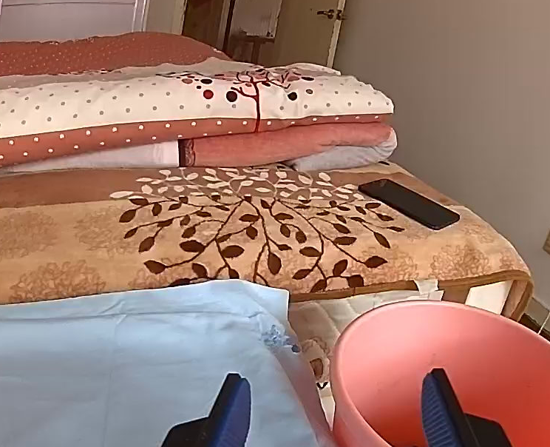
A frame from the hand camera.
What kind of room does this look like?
A bedroom
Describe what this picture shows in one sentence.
A gripper's two dark fingers are in front of a bed with folded bedding and a phone on a leaf-patterned blanket, with a light-blue cloth and a plastic tub nearby.
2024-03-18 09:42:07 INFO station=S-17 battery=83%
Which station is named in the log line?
S-17
Of the two, point column 480, row 127 and the light-blue cloth at column 52, row 407, which is closest to the camera?
The light-blue cloth at column 52, row 407
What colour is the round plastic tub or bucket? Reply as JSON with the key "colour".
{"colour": "pink"}
